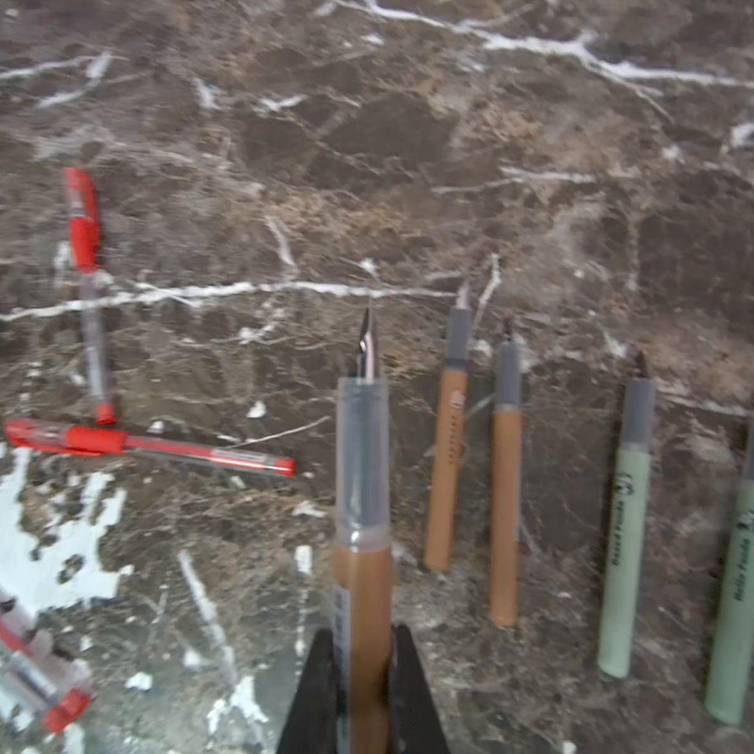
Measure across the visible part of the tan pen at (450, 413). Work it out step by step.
True span ≈ 12.4 cm
Endpoints: (436, 570), (463, 284)
Span in the image = sqrt((463 - 436)^2 + (570 - 284)^2) = 287 px
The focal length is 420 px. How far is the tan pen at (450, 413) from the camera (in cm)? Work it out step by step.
Distance from the camera = focal length * true span / span in the image = 420 * 12.4 / 287 = 18.1 cm
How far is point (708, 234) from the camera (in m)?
0.206
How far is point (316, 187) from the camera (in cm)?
23.8
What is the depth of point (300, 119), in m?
0.251
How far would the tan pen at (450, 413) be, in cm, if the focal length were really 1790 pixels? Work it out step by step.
Distance from the camera = focal length * true span / span in the image = 1790 * 12.4 / 287 = 77.3 cm
